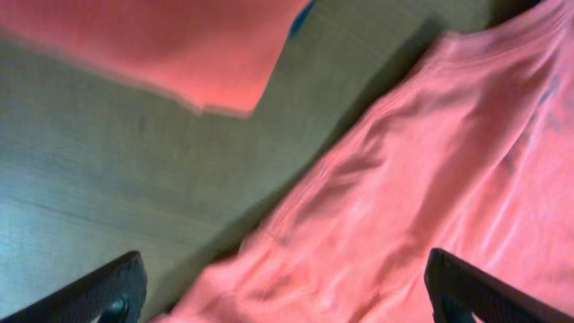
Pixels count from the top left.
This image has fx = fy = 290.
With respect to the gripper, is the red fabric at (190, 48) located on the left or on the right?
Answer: left
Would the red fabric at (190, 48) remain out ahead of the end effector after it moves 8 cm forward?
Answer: no
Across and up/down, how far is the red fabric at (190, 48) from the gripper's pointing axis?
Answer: left by 3.6 cm, up by 6.2 cm
